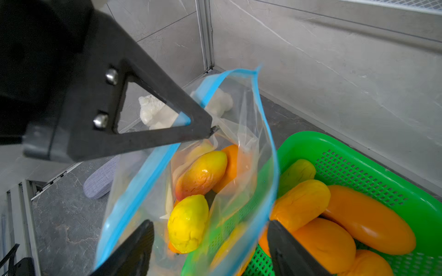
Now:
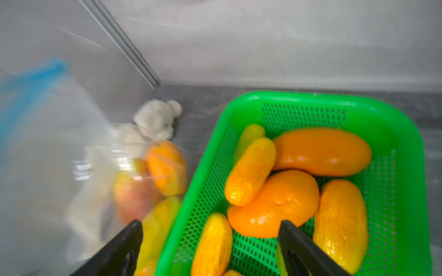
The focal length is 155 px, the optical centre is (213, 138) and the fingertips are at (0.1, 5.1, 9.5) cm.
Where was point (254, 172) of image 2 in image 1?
[307, 209]
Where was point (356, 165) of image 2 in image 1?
[398, 250]
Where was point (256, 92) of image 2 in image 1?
[325, 135]
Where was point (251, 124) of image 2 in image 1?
[304, 160]
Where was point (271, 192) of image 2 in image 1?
[314, 234]
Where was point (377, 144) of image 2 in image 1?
[425, 243]
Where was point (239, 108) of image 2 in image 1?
[304, 142]
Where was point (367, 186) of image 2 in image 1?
[397, 271]
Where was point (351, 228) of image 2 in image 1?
out of view
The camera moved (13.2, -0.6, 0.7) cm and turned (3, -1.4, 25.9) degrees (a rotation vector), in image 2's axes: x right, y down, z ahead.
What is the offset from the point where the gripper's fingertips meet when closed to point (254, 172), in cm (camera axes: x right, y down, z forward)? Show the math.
In image 1: (307, 209)
Lens distortion: small
With the camera's turn undone = (307, 209) rotated by (-3, 1.4, -25.9) degrees = (338, 169)
Shift in x = 338 − 254 = 84 px
Pixels from centre = 338 − 213 = 125 px
Depth = (focal length × move right − pixels from centre × move ahead) / shift = (155 × 13.2 − 125 × 0.7) / 84 = (2046 − 87.5) / 84 = 1958.5 / 84 = 23.3 cm
Right of the camera ≈ 6.2 cm
Down from the camera ≈ 4.8 cm
Offset = (right, down, depth) − fingertips = (6.2, 4.8, 23.3) − (0.1, 5.1, 9.5) = (6.1, -0.3, 13.8) cm
Would closing now pinch that exact spot? no
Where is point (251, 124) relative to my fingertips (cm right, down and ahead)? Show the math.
In image 1: (304, 160)
Lens distortion: small
With the camera's turn undone = (304, 160) rotated by (-3, 1.4, -25.9) degrees = (312, 125)
Shift in x = 312 − 251 = 61 px
Pixels from centre = 312 − 213 = 99 px
Depth = (focal length × move right − pixels from centre × move ahead) / shift = (155 × 13.2 − 99 × 0.7) / 61 = (2046 − 69.3) / 61 = 1976.7 / 61 = 32.4 cm
Right of the camera ≈ 8.0 cm
Down from the camera ≈ -2.7 cm
Offset = (right, down, depth) − fingertips = (8.0, -2.7, 32.4) − (0.1, 5.1, 9.5) = (7.9, -7.8, 22.9) cm
Would closing now pinch that exact spot? no
